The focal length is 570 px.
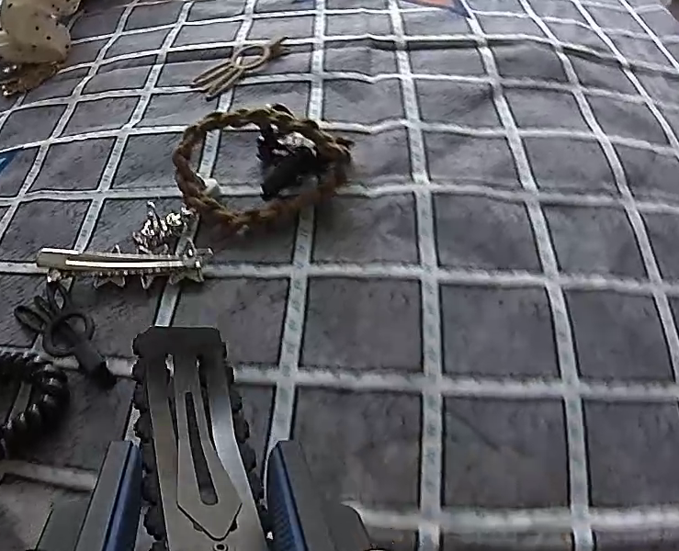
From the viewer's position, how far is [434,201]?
0.204m

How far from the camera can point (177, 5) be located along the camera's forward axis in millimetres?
330

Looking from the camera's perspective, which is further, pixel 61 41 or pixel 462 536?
pixel 61 41

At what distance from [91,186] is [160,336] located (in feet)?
0.372

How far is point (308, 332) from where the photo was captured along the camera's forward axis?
0.563 ft

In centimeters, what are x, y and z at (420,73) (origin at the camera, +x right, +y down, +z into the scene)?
(4.2, -9.6, 25.9)

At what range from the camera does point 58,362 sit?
16.6 cm

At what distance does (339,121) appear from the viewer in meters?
0.236

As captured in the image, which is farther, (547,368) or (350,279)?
(350,279)

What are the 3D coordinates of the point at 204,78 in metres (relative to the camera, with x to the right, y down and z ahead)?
(-0.063, -0.099, 0.265)

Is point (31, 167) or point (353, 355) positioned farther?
point (31, 167)

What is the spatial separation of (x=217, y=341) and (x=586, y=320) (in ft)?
0.383

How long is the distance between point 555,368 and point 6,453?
0.554 ft

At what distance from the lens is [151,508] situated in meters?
0.106

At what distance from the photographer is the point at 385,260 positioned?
188 mm

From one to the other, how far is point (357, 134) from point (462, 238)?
2.64 inches

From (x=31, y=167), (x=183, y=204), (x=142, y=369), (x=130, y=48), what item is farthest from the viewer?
(x=130, y=48)

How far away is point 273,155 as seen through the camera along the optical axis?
8.35 inches

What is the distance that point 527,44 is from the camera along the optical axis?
0.903 ft

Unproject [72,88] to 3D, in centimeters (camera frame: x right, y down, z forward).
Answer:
(-14.2, -10.7, 27.5)

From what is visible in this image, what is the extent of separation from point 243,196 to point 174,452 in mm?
118

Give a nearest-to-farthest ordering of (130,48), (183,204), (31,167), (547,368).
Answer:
(547,368), (183,204), (31,167), (130,48)
